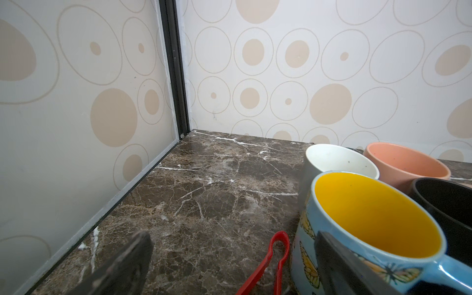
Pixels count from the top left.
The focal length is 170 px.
Would the hand remain short of the pale pink mug at (404, 164) following a 66 mm forward move along its axis? (yes/no)
yes
Could you work out how far sideways the hand needs to shift to line up with the pale pink mug at (404, 164)?
right by 272 mm
